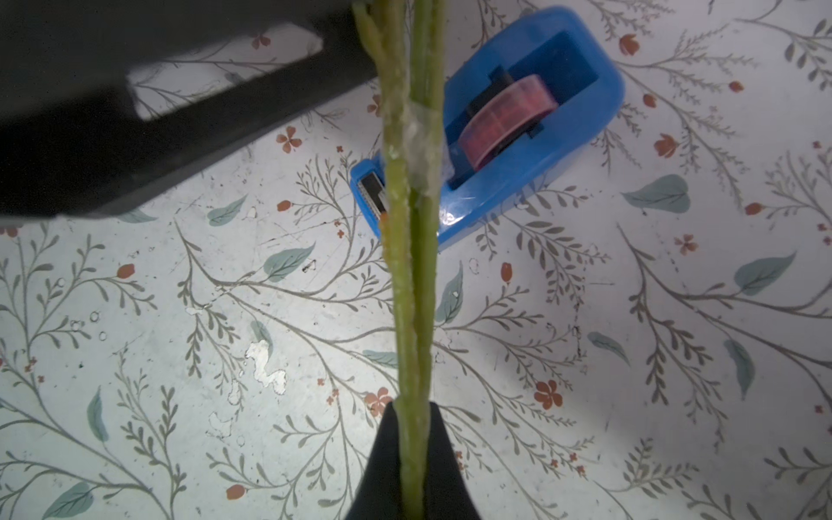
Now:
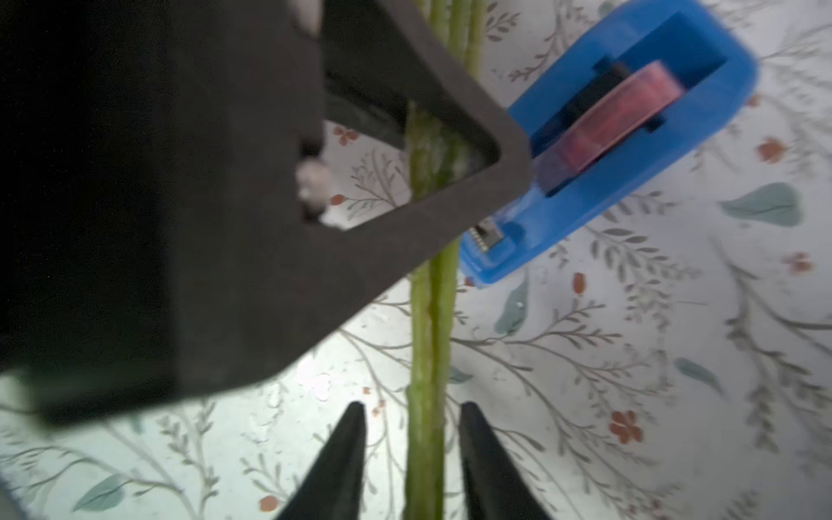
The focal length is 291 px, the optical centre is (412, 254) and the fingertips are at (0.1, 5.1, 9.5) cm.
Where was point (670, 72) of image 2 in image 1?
[544, 86]
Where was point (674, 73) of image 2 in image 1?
[548, 87]
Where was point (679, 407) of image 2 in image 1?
[592, 374]
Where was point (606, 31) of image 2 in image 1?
[505, 41]
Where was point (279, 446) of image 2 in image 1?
[241, 440]
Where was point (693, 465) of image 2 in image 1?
[603, 421]
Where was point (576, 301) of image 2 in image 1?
[505, 288]
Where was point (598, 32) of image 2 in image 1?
[498, 42]
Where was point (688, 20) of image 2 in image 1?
[572, 37]
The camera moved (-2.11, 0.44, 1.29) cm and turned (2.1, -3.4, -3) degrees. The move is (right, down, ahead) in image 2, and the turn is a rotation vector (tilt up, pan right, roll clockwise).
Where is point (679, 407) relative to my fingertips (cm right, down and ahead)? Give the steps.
In image 1: (592, 374)
Lens distortion: small
Without the rotation = (592, 374) rotated by (-2.1, 3.4, 3) degrees = (613, 402)
Shift in x = 613 − 679 = -66 px
Pixels from centre = 613 − 412 = 201 px
Depth = (focal length × move right − pixels from centre × move ahead) / shift = (291 × (-2.11) − 201 × 1.29) / (-66) = (-614.01 − 259.29) / (-66) = -873.3 / (-66) = 13.2 cm
Right of the camera ≈ 12.2 cm
Down from the camera ≈ 6.5 cm
Offset = (right, down, depth) − fingertips = (12.2, 6.5, 13.2) − (0.1, 5.1, 9.5) = (12.1, 1.4, 3.7) cm
Would closing now pinch that exact spot? no
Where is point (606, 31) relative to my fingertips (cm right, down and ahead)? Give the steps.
In image 1: (505, 41)
Lens distortion: small
Without the rotation = (505, 41) rotated by (-2.1, 3.4, 3) degrees = (533, 58)
Shift in x = 533 − 606 = -73 px
Pixels from centre = 533 − 412 = 121 px
Depth = (focal length × move right − pixels from centre × move ahead) / shift = (291 × (-2.11) − 121 × 1.29) / (-73) = (-614.01 − 156.09) / (-73) = -770.1 / (-73) = 10.5 cm
Right of the camera ≈ 7.0 cm
Down from the camera ≈ -7.5 cm
Offset = (right, down, depth) − fingertips = (7.0, -7.5, 10.5) − (0.1, 5.1, 9.5) = (6.9, -12.6, 1.0) cm
Would closing now pinch that exact spot? no
